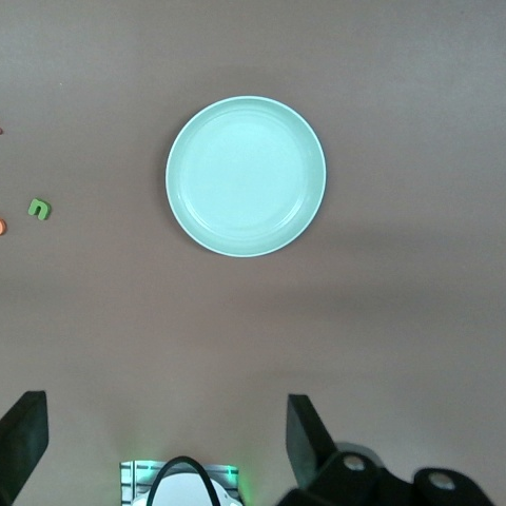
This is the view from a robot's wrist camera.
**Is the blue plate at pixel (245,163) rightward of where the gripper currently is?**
Yes

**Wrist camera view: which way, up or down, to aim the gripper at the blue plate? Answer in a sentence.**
Head up to aim at the blue plate.

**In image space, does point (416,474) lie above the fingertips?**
No.

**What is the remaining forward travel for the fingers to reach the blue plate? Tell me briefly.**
375 millimetres ahead.

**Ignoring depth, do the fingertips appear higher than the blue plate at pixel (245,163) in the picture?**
No.

